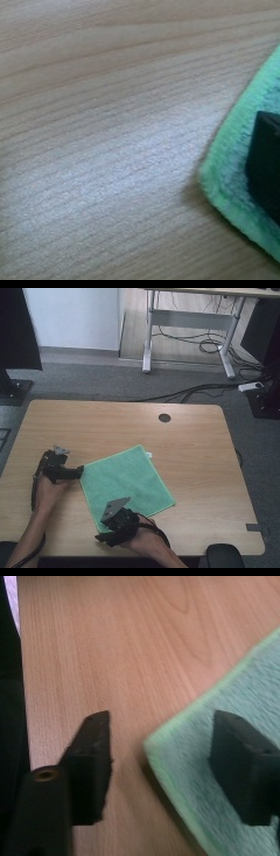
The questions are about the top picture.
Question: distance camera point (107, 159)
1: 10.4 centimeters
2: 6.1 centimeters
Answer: 1

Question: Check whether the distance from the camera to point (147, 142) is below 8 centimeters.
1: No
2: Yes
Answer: 1

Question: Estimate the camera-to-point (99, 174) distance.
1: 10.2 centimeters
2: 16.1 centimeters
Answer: 1

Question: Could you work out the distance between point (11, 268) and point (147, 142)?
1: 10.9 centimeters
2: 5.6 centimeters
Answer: 2

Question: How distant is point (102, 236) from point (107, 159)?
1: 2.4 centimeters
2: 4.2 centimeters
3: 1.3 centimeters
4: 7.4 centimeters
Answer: 1

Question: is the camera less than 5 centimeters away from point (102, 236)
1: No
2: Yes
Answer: 1

